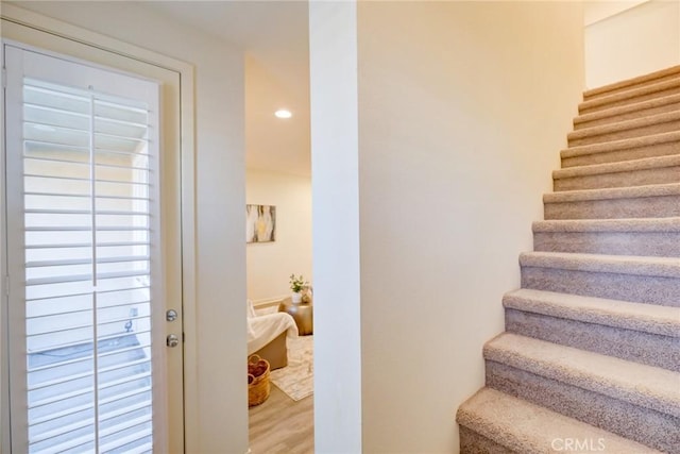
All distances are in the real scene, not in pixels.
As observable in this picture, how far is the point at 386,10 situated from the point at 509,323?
4.58 feet

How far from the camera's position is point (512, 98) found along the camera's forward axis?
61.2 inches

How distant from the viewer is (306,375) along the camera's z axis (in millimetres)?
3277

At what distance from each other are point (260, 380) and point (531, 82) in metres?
3.07

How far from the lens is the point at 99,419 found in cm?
128

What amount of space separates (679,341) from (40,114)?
2.49 m

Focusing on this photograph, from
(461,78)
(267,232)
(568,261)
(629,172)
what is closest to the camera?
(461,78)

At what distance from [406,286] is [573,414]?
0.80m

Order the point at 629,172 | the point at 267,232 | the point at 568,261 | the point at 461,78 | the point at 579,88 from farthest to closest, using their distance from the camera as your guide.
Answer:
the point at 267,232 → the point at 579,88 → the point at 629,172 → the point at 568,261 → the point at 461,78

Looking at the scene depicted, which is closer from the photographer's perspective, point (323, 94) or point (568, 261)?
point (323, 94)

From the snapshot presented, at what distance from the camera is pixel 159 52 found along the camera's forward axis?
1.53 m

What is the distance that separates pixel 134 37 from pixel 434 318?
1.84 m

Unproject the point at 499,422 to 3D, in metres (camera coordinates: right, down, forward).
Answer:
(0.56, 0.69, 1.06)

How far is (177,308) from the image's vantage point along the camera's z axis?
5.16 feet

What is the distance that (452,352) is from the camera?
112cm

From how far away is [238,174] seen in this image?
1.82 m

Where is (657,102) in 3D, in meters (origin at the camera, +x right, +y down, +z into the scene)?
(2.13, -0.84, 2.03)

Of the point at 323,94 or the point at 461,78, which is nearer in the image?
the point at 323,94

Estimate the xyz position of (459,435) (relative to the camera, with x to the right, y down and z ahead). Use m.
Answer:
(0.46, 0.80, 1.15)

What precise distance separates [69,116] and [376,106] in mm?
1283

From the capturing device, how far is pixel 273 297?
5910 millimetres

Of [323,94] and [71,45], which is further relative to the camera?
[71,45]

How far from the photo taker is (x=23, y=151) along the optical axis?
45.1 inches
